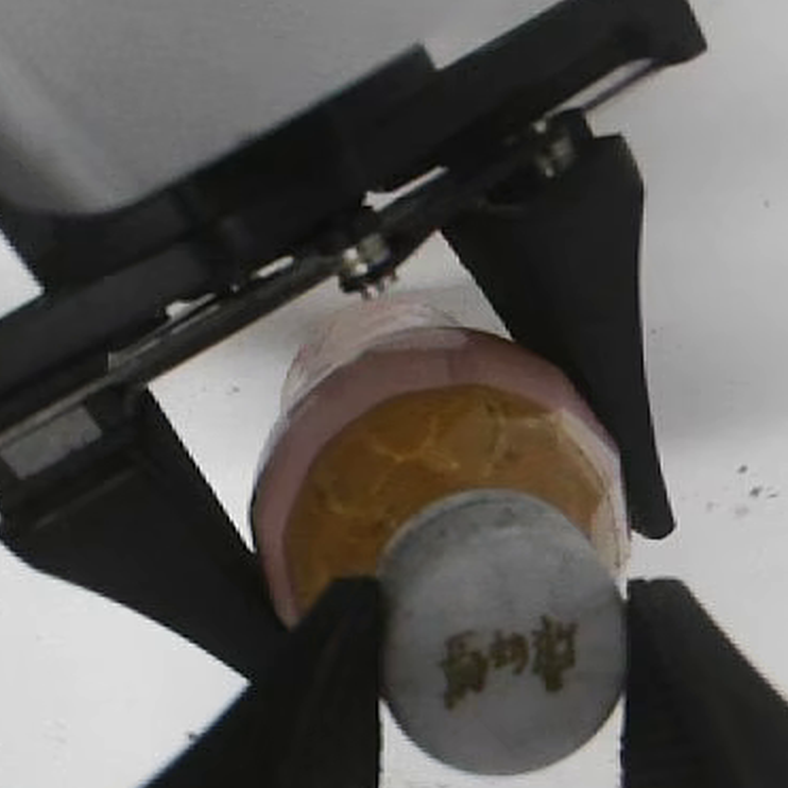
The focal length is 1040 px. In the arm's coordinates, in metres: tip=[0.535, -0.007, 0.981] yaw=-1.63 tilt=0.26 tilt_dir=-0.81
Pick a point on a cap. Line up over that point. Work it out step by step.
Cap: at (506, 659)
Spot straight below the gripper: (507, 659)
Error right in the picture ≈ -0.001 m
Error up in the picture ≈ 0.004 m
Picture right, in the arm's axes = (cos(yaw), sin(yaw)) = (cos(-1.63), sin(-1.63)) = (-0.059, -0.998)
Picture up, in the arm's axes = (-sin(yaw), cos(yaw)) = (0.998, -0.059)
Move = error right × picture right + error up × picture up = -0.001 × (-0.059, -0.998) + 0.004 × (0.998, -0.059) = (0.004, 0.001) m
Goal = tip + move = (0.535, -0.007) + (0.004, 0.001) = (0.539, -0.006) m
Distance to move = √(0.004² + 0.001²) = 0.004 m
Already lined up (within 0.02 m)? 0.004 < 0.02, so yes
